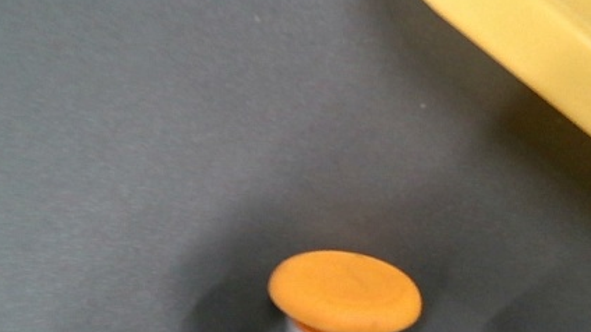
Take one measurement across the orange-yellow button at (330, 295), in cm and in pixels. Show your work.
True size ≈ 3.7 cm
Edges: (271, 295), (418, 295)
Size in the image = 418 − 271 = 147 px
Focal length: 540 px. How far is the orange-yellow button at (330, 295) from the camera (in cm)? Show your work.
Distance = focal length × true size ÷ size in the image = 540 × 3.7 ÷ 147 = 13.6 cm
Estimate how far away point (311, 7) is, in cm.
14.0
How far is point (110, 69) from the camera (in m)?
0.145
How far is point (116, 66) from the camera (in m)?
0.145
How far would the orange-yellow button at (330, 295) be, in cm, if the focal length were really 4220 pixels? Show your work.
Distance = focal length × true size ÷ size in the image = 4220 × 3.7 ÷ 147 = 106.2 cm
